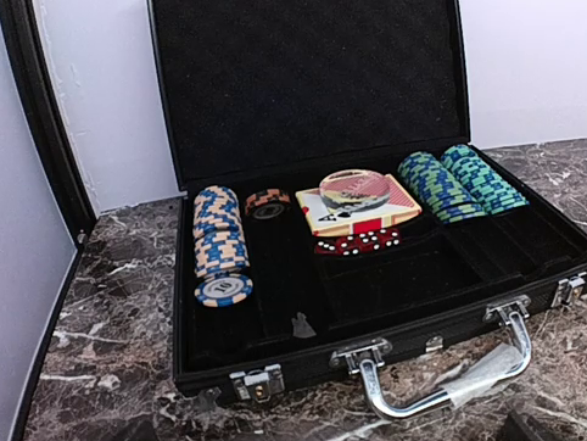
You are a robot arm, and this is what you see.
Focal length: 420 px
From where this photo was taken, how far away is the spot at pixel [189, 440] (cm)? 20.4
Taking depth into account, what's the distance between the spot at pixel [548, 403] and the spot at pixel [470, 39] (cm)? 40.4
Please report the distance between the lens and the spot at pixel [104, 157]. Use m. 0.443
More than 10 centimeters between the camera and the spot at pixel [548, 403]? yes
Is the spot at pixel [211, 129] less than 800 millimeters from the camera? yes
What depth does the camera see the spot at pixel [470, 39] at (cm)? 43.0
